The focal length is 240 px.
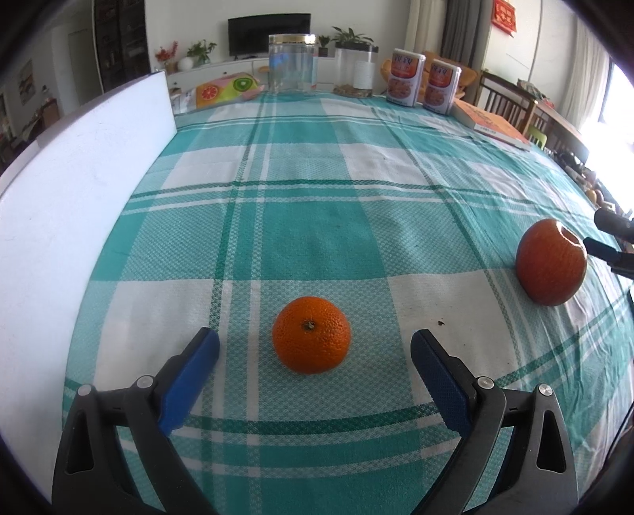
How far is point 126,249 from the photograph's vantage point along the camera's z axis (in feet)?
0.473

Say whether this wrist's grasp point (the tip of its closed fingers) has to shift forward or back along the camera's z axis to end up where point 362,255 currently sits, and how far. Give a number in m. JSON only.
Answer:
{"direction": "forward", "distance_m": 0.019}

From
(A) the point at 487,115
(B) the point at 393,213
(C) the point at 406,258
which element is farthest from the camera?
(A) the point at 487,115

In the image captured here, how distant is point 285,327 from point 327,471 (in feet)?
0.228

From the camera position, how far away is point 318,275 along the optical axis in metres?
0.140

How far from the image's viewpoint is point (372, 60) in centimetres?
33.5

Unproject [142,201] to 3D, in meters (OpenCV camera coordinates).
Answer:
(-0.156, -0.055, 0.177)

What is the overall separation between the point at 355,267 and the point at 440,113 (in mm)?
463

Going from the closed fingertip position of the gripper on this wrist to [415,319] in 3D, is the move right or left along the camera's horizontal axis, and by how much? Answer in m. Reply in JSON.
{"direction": "right", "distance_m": 0.056}

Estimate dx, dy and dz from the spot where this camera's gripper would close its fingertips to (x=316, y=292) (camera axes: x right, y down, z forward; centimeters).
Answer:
(0.1, -1.8, 0.3)

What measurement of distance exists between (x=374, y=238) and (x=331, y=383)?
0.097 meters

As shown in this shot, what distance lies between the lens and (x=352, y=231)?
16.3 cm

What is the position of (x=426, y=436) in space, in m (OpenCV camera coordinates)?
(0.053, 0.083, 0.085)

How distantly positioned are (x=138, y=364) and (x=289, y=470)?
9.3cm

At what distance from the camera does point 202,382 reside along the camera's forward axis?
3.39 inches

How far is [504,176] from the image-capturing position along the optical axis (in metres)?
0.250

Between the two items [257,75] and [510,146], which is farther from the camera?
[257,75]

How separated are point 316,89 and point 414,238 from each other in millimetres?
391

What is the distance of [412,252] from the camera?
15.3 centimetres

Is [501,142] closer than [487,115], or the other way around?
[501,142]

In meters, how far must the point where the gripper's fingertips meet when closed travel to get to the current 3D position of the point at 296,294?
0.019

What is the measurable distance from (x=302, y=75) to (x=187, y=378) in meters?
0.471

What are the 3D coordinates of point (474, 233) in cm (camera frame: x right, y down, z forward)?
(13.2, -2.4, 16.9)

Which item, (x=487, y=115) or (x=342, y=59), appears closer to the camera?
(x=342, y=59)

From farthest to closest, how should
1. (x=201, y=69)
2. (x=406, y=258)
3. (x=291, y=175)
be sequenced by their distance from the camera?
1. (x=201, y=69)
2. (x=291, y=175)
3. (x=406, y=258)

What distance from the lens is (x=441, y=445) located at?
81 mm

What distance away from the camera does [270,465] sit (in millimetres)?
78
